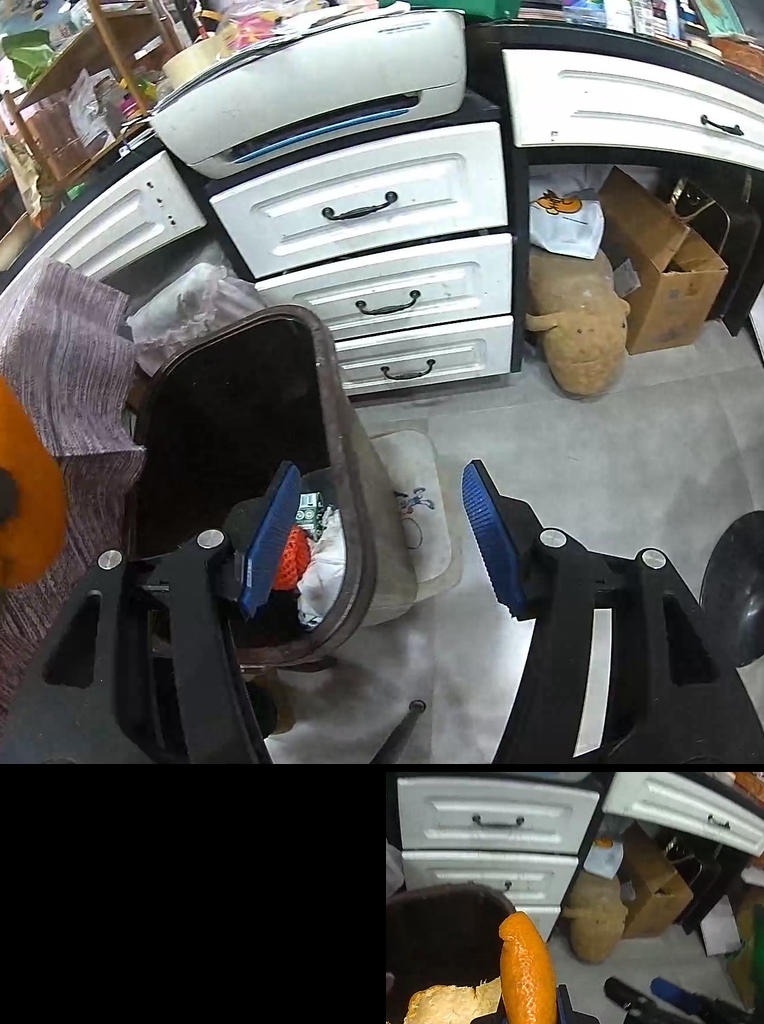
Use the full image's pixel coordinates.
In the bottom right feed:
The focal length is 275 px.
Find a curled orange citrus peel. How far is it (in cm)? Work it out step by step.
Position in the image: (528, 982)
Opposite edges: (500, 982), (554, 979)
Size in the image = √((554 - 500)² + (982 - 979)²) = 54 px
Physical size ≈ 2.0 cm
Distance from the camera = focal length × physical size / size in the image = 275 × 2.0 / 54 = 10.2 cm
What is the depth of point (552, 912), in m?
0.80
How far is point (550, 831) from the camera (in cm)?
60.0
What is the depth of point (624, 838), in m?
1.03
